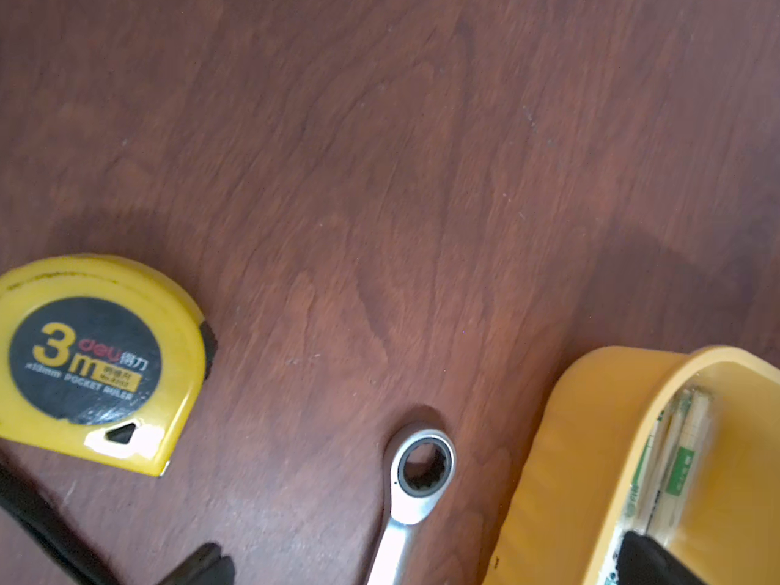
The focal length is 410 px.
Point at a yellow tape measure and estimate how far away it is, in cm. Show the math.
Pixel: (78, 367)
Edge pixels: (56, 451), (106, 255)
Span in the image = sqrt((106 - 56)^2 + (451 - 255)^2) = 202 px
Physical span: about 5.4 cm
Depth = focal length * physical span / span in the image = 410 * 5.4 / 202 = 11.0 cm
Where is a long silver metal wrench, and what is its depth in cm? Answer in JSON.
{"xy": [416, 485], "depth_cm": 18.4}
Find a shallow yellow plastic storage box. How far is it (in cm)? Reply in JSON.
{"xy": [758, 502], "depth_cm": 24.2}
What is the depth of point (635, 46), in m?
0.212
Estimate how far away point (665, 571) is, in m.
0.078
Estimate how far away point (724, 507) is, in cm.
25.6
